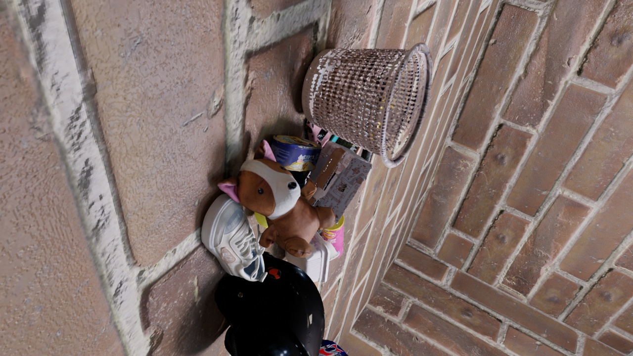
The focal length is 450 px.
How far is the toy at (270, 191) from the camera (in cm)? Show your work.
Opposite edges: (233, 176), (309, 255)
Real size parallel to the image plane: about 18.6 cm
Size in the image = sqrt((309 - 233)^2 + (255 - 176)^2) = 110 px
Depth = focal length * real size / size in the image = 450 * 18.6 / 110 = 76.1 cm
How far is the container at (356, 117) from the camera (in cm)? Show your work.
Opposite edges: (327, 116), (382, 116)
Real size parallel to the image plane: about 12.7 cm
Size in the image = 382 - 327 = 55 px
Depth = focal length * real size / size in the image = 450 * 12.7 / 55 = 103.9 cm
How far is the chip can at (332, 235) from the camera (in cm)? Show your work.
Opposite edges: (341, 217), (339, 256)
Real size parallel to the image plane: about 12.1 cm
Size in the image = sqrt((341 - 339)^2 + (256 - 217)^2) = 39 px
Depth = focal length * real size / size in the image = 450 * 12.1 / 39 = 139.6 cm
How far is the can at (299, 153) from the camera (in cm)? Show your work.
Opposite edges: (271, 149), (321, 149)
Real size parallel to the image plane: about 9.6 cm
Size in the image = 321 - 271 = 50 px
Depth = focal length * real size / size in the image = 450 * 9.6 / 50 = 86.4 cm
